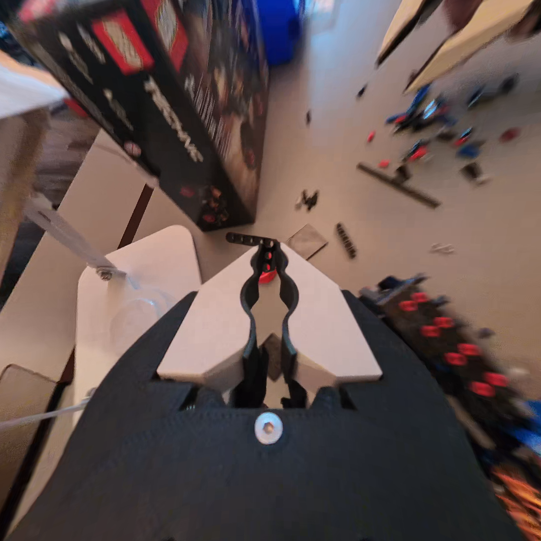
Query: Has the surface at column 388, row 190 got more than 35 centimeters of space between it and the camera? True or false?
Result: false
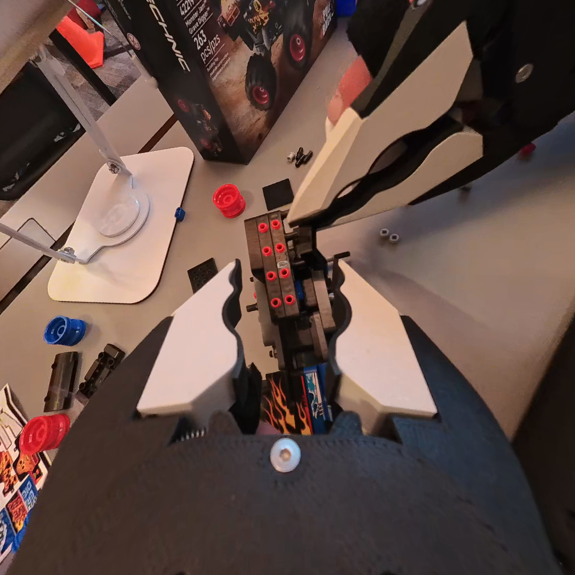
Query: Has the surface at column 555, row 74 got more than 7 centimeters of space between it and the camera? True or false?
Result: true
